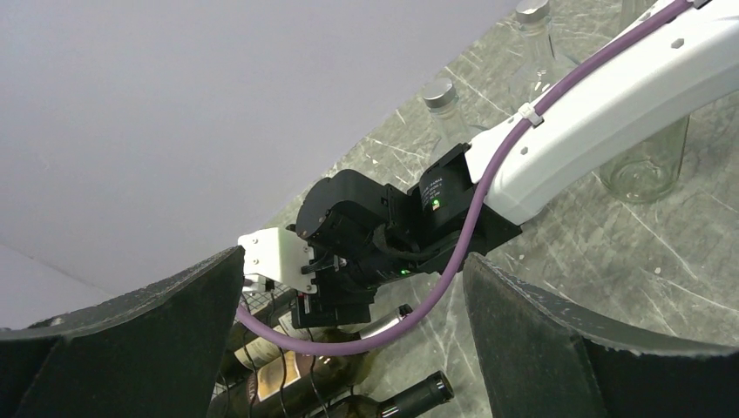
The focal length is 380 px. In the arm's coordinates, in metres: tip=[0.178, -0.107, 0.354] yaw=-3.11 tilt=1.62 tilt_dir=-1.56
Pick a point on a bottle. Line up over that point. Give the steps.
Bottle: pixel (430, 394)
Where the gripper would land: below the image
Error right in the image ≈ -0.060 m
Error up in the image ≈ 0.032 m
Image right, in the arm's axes = (cos(yaw), sin(yaw)) = (cos(-3.11), sin(-3.11)) = (-1.000, -0.032)
Image up, in the arm's axes = (-sin(yaw), cos(yaw)) = (0.032, -1.000)
Move = error right × image right + error up × image up = -0.060 × (-1.000, -0.032) + 0.032 × (0.032, -1.000) = (0.061, -0.030) m
Goal = tip + move = (0.178, -0.107) + (0.061, -0.030) = (0.239, -0.137) m
Distance to move = √(0.061² + (-0.030)²) = 0.068 m
Lined up to begin with (within 0.02 m)? 0.068 ≥ 0.02, so no
